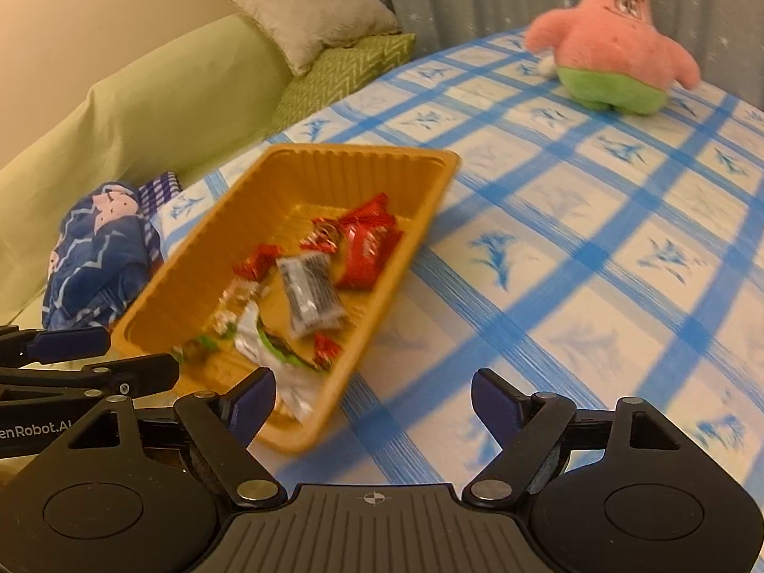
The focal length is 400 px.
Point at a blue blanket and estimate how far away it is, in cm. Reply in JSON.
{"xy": [97, 260], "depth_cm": 77.4}
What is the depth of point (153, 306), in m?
0.30
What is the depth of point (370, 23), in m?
1.11
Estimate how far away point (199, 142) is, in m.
1.18
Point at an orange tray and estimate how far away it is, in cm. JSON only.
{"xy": [296, 183], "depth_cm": 41.9}
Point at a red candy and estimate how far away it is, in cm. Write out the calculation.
Location: (255, 268)
Edge pixels: (242, 278), (275, 245)
Size in the image = √((275 - 242)² + (278 - 245)²) = 47 px
Actual size ≈ 4.5 cm
Distance from the camera = focal length · actual size / size in the image = 400 · 4.5 / 47 = 38.3 cm
